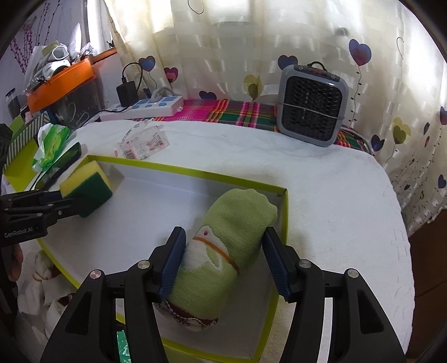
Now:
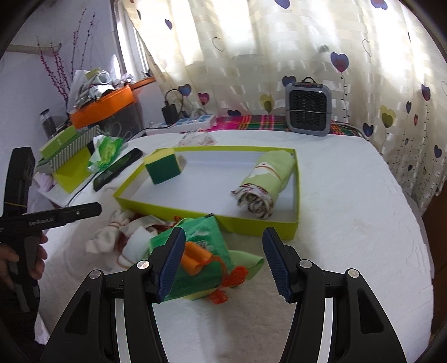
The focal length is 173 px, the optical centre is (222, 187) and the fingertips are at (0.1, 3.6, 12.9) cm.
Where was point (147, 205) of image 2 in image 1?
[56, 261]
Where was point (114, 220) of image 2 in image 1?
[36, 269]
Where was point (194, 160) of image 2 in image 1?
[131, 176]
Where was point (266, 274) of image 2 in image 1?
out of view
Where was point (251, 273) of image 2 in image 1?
out of view
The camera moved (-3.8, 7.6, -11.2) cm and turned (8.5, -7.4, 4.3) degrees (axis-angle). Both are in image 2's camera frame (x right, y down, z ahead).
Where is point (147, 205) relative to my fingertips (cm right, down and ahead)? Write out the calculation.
Match in image 1: (56, 261)
Lens distortion: too large to triangulate
Estimated depth ≈ 20.8 cm
Right of the camera ≈ -9.7 cm
Down from the camera ≈ 2.3 cm
From the fingertips = (right, down, depth) - fingertips = (-9.7, 2.3, 20.8) - (0.1, 3.6, 12.9) = (-9.8, -1.3, 7.9) cm
Between the fingers? no
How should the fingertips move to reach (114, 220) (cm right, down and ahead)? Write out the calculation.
Match in image 1: (36, 269)
Lens distortion: too large to triangulate
Estimated depth ≈ 20.8 cm
Right of the camera ≈ -15.5 cm
Down from the camera ≈ 4.7 cm
From the fingertips = (right, down, depth) - fingertips = (-15.5, 4.7, 20.8) - (0.1, 3.6, 12.9) = (-15.6, 1.1, 7.9) cm
Between the fingers? no
